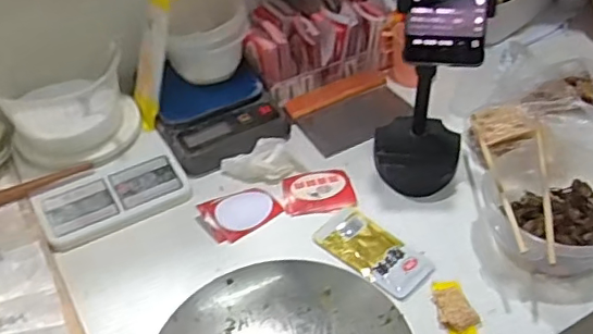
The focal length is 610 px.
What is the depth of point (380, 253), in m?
0.639
